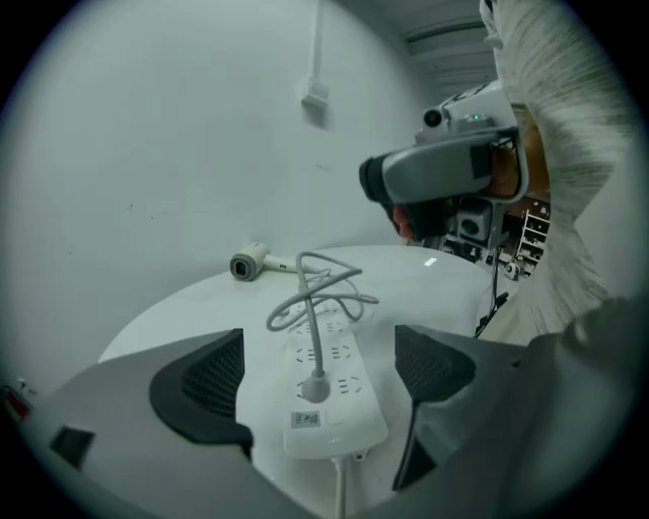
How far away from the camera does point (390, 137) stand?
2.190 feet

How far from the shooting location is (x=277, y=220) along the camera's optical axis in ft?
1.52

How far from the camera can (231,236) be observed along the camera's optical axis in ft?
1.29

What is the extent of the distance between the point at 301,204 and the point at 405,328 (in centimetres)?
49.3

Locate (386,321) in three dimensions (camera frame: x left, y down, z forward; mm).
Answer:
(-114, 116, 255)

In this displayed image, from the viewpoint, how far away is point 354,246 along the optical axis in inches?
26.86

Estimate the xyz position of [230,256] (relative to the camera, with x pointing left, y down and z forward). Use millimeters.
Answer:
(270, -4, 403)

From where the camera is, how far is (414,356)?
63 mm

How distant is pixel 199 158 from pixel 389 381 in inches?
22.78

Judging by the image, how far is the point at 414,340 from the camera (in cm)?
6.5

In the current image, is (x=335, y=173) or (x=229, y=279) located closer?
(x=229, y=279)

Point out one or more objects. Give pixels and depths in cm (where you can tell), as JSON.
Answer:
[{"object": "white hair dryer", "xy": [249, 265], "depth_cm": 33.6}, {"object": "grey plug", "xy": [316, 387]}, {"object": "white power strip", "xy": [334, 405]}, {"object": "looped cord", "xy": [322, 295]}]

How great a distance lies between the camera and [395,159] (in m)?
0.06

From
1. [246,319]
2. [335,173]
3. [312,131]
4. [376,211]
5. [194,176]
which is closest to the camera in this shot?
[246,319]

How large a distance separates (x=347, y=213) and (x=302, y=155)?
0.29m

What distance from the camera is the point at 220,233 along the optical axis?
0.37m

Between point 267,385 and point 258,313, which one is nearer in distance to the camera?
point 267,385

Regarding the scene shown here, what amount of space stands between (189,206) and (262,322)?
1.124 ft
